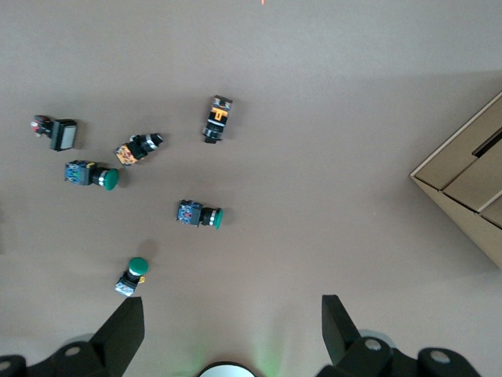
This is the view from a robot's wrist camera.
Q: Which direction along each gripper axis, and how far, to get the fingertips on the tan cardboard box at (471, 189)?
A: right 31.9cm / up 3.0cm / forward 26.0cm
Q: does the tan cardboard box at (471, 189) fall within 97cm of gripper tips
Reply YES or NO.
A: YES
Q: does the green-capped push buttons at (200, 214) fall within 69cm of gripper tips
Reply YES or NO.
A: YES
